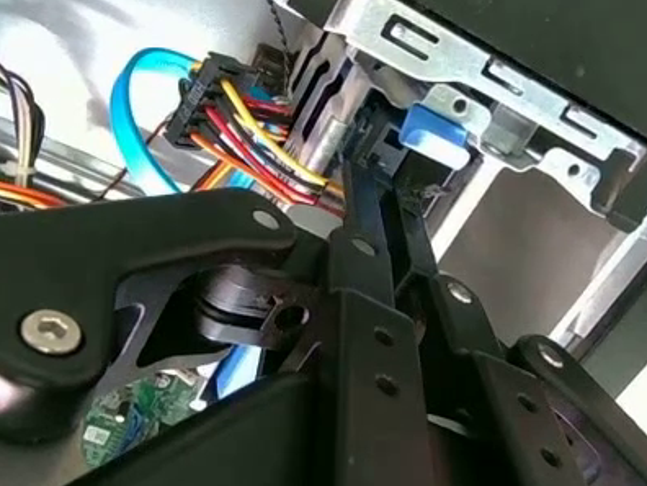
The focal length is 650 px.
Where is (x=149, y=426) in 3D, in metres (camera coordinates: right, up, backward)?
(-0.094, -0.099, -0.347)

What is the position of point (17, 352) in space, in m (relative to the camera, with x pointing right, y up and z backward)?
(-0.032, -0.011, -0.066)

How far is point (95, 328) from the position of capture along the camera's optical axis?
74 millimetres

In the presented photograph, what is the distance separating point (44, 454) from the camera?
0.228 ft

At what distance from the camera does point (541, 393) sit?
0.096 metres

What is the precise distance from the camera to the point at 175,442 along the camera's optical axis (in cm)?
7.1

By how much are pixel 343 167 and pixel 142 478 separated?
0.374 feet

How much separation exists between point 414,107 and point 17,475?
0.117 m

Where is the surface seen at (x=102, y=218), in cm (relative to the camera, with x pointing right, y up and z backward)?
(-3.1, 0.3, -9.1)

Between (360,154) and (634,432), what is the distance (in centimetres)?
9.3

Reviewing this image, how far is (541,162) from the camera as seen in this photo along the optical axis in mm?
164

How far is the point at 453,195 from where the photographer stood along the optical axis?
17.1 centimetres

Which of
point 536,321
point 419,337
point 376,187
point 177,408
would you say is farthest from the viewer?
point 177,408

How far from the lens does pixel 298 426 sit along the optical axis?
0.263 ft

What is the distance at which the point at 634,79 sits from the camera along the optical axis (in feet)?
0.460

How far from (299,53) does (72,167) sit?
12.8 centimetres

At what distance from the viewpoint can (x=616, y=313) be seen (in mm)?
171

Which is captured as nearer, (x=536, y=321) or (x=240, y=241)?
(x=240, y=241)

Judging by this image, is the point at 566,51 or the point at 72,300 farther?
the point at 566,51

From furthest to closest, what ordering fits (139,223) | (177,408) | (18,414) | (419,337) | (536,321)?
1. (177,408)
2. (536,321)
3. (419,337)
4. (139,223)
5. (18,414)

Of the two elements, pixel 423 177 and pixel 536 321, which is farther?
pixel 536 321

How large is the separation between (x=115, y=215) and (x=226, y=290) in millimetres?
26
